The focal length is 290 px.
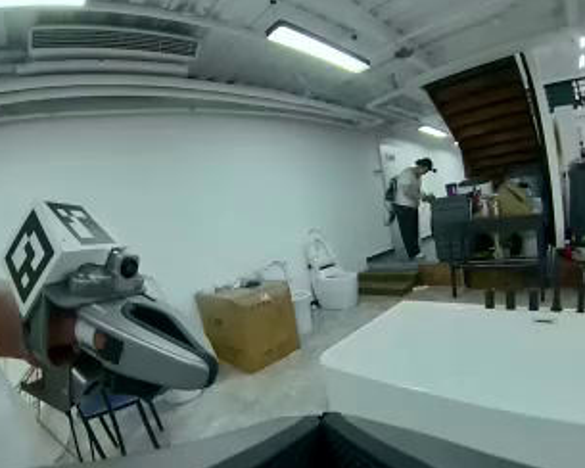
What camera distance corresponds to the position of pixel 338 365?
39.04 inches

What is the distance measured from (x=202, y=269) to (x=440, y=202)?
9.903 ft

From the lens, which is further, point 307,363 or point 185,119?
point 185,119

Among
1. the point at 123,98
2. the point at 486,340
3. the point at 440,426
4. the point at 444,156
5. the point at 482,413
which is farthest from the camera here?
the point at 444,156

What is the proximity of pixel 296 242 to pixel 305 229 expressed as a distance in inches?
9.88

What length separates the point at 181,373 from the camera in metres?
0.18

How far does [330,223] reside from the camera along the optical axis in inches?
162.31

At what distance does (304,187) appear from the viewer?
387.3 cm

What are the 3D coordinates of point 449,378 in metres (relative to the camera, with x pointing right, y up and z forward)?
(0.479, -0.437, 0.733)

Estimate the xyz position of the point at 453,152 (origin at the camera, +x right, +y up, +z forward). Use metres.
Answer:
(3.927, 2.130, 6.514)

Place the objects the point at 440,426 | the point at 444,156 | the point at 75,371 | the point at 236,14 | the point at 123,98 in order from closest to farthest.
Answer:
the point at 75,371 < the point at 440,426 < the point at 236,14 < the point at 123,98 < the point at 444,156

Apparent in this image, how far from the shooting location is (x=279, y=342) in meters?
2.39

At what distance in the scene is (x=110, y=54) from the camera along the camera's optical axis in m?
1.91

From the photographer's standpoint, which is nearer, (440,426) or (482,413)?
(482,413)

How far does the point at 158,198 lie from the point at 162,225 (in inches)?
10.08

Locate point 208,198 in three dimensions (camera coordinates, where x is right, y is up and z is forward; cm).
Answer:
(-87.7, 37.7, 301.4)

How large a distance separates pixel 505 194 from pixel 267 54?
2.93m

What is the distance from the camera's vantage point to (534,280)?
2.55 m

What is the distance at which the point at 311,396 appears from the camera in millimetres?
1760

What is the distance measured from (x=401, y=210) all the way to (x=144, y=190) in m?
3.38

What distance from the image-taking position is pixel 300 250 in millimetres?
3711

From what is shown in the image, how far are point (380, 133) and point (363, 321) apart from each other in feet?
12.31

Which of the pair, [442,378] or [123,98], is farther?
[123,98]
